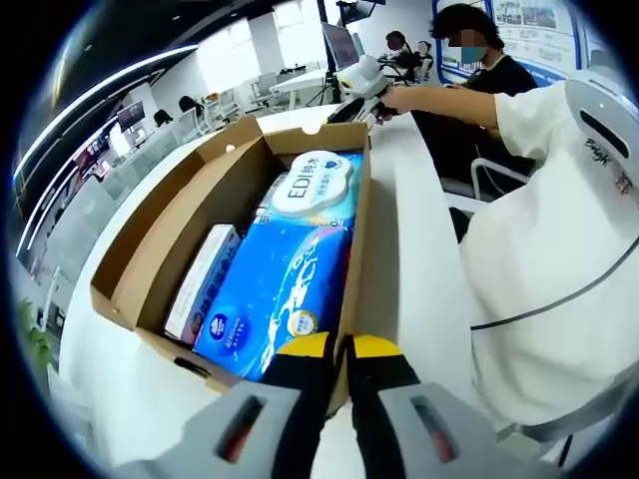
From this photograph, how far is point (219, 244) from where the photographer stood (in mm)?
175

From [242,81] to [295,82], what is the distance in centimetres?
323.8

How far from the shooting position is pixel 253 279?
0.154 meters

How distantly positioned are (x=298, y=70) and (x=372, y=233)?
475.0 cm

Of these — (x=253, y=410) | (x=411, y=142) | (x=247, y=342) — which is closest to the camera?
(x=253, y=410)

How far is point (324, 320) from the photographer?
0.440ft

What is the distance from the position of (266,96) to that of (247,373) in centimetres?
462.8

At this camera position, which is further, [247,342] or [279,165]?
[279,165]

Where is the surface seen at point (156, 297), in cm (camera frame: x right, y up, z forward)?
(-15.1, -4.7, 12.7)

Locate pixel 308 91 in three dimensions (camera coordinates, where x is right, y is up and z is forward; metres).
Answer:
(-0.300, 1.790, 2.005)

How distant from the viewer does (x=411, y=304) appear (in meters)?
0.186

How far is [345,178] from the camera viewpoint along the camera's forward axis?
214mm

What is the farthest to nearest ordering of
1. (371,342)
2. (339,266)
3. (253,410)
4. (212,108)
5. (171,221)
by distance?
1. (212,108)
2. (171,221)
3. (339,266)
4. (371,342)
5. (253,410)

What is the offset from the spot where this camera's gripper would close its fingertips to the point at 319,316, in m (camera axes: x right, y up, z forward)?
(-0.007, 0.002, 0.009)

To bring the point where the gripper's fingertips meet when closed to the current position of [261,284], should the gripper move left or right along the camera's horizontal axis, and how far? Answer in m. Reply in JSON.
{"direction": "left", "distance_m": 0.052}

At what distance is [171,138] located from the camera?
80.9 cm

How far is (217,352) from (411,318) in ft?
0.545

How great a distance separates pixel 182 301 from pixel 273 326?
0.090 metres

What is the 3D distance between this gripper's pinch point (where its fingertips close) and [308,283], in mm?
34

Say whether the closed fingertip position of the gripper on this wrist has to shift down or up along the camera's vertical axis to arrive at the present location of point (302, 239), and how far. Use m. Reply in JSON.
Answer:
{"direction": "up", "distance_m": 0.054}

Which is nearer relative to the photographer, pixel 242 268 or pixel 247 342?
pixel 247 342

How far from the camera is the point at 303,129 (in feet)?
0.884

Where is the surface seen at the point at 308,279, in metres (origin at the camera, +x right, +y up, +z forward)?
(-0.018, -0.027, 0.149)

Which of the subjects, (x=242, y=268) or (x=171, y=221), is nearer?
(x=242, y=268)

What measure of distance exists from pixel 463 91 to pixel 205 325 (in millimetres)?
581

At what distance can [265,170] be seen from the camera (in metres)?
0.290

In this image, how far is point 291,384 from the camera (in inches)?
2.52
